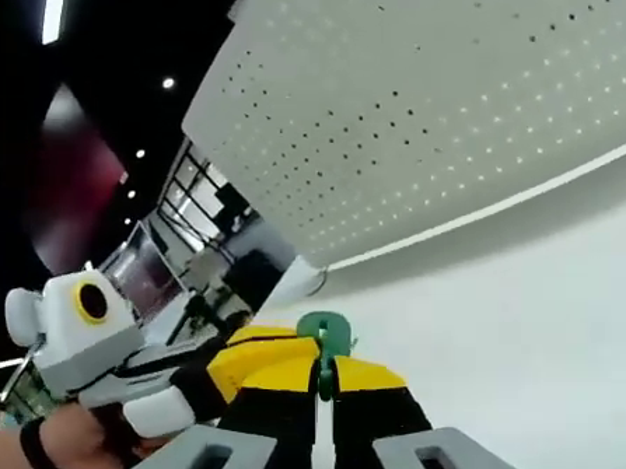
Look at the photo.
Query: How far does the camera sit from point (450, 23)? Roughly is fine.
Result: 8 inches
Query: Of point (234, 444) and the green hook at (322, 333), which has the smaller depth?
Result: point (234, 444)
Query: Estimate the true distance between point (335, 27) and the green hook at (322, 333). Roughly is fine.
Result: 11 inches
Query: Work out how far point (234, 444) is from point (262, 254). Roughly is fine.
Result: 103 inches
Query: how far away is point (335, 27) from the camera in this shot
Roughly is fine.
Result: 10 inches
